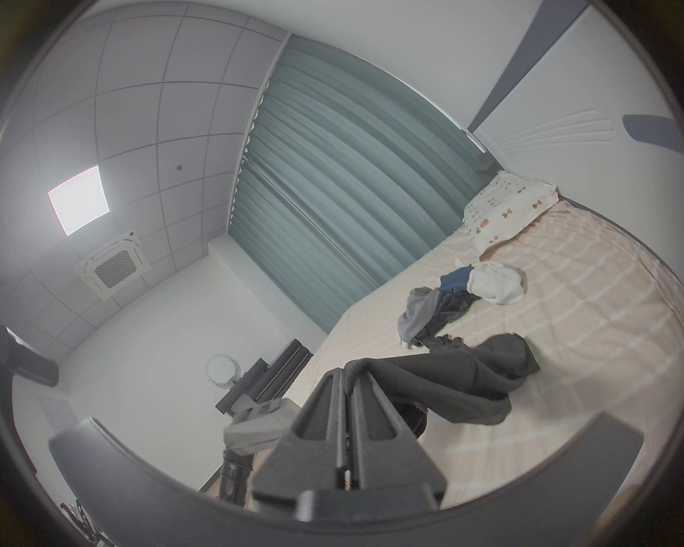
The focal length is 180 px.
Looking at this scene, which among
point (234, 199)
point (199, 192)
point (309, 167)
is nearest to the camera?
point (309, 167)

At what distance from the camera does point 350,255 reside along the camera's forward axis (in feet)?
7.244

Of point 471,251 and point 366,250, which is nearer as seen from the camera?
point 471,251

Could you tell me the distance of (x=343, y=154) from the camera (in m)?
1.612

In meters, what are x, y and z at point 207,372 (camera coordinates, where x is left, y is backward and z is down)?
(2.140, -2.330, 1.582)

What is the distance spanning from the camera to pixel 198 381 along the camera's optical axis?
7.206 ft

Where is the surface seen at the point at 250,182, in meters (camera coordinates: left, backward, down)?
(1.314, -2.356, -1.318)

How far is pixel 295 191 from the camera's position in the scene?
208.7 cm

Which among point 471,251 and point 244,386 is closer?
point 471,251

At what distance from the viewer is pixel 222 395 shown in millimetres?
2275

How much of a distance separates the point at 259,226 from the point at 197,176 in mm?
1184

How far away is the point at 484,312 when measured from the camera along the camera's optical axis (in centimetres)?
48.1

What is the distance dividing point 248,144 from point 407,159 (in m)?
2.097

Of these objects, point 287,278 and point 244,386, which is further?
point 287,278

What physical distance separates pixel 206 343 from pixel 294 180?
9.455ft

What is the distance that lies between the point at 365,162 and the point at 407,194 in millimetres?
491

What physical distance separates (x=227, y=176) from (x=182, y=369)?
305.6 cm

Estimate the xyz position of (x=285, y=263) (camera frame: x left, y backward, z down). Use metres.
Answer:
(0.885, -2.877, -0.164)

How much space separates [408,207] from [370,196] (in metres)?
0.383

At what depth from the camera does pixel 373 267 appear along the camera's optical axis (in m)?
2.136

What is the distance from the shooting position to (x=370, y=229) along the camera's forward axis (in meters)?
1.914

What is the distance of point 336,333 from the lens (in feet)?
5.557

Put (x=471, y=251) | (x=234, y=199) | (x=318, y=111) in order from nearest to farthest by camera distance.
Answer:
(x=471, y=251) → (x=318, y=111) → (x=234, y=199)
